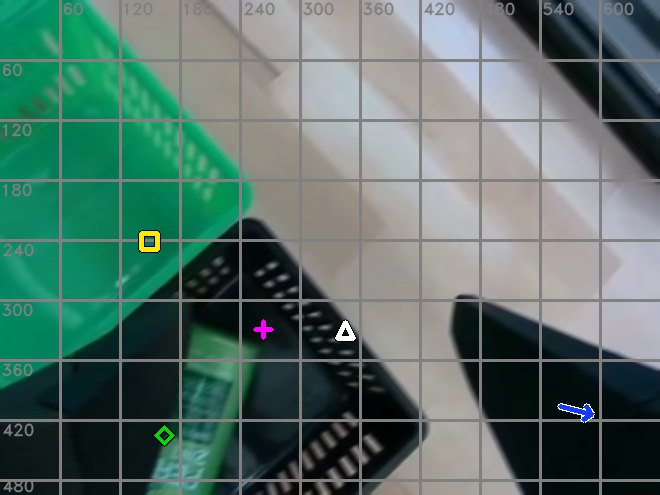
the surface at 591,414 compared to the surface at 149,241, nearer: surface at 591,414
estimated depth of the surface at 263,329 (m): 0.221
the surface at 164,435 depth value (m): 0.088
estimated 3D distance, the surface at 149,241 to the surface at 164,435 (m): 0.140
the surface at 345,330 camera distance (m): 0.178
